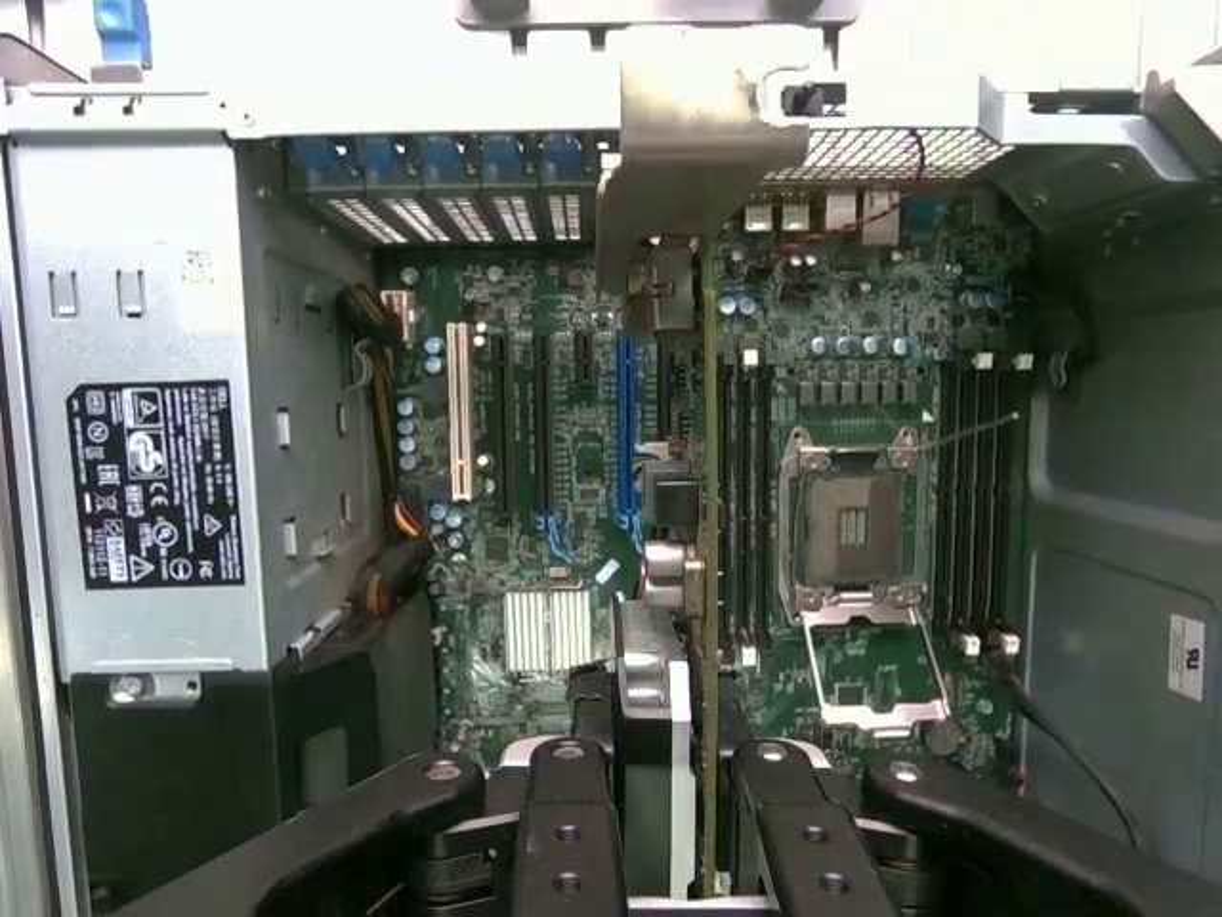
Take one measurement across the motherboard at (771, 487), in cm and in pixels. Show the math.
Real size ≈ 31.5 cm
Edges: (401, 487), (1020, 487)
Apparent size = 1020 - 401 = 619 px
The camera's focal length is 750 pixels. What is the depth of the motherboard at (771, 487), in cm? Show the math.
Depth = focal length × real size / apparent size = 750 × 31.5 / 619 = 38.2 cm
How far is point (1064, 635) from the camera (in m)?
0.362
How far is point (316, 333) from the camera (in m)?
0.290
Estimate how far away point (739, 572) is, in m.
0.382
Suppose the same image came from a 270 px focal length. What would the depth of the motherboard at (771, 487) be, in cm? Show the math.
Depth = focal length × real size / apparent size = 270 × 31.5 / 619 = 13.7 cm
